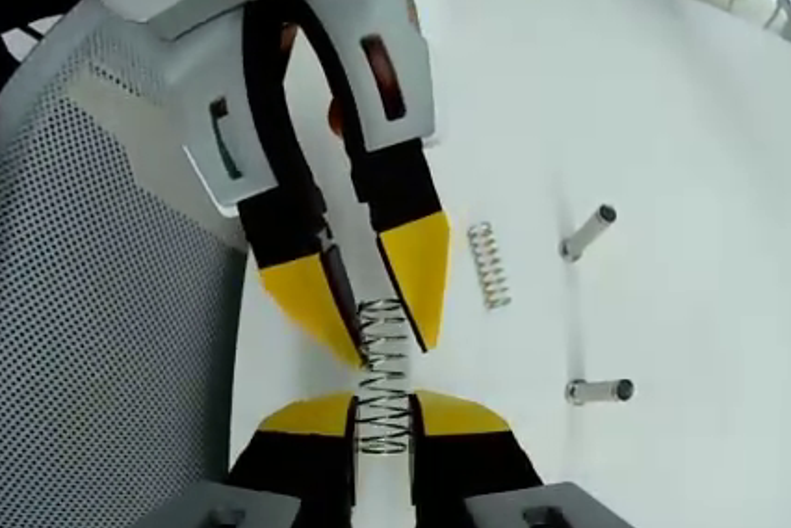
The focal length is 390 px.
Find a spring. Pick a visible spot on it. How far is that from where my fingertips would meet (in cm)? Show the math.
Where the fingertips would meet: pixel (380, 405), depth: about 12.5 cm
Spring: pixel (485, 250), depth: about 23.9 cm
Ahead = object depth - fingertip depth = 23.9 - 12.5 = 11.4 cm
Right of the fingertips: about 6.9 cm
Down from the fingertips: about -4.6 cm
Straight-line distance = sqrt(ahead^2 + right^2 + down^2) = sqrt(11.4^2 + 6.9^2 + (-4.6)^2) = 14.1 cm
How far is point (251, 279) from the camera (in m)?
0.25
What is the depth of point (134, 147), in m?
0.21
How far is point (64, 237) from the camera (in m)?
0.16
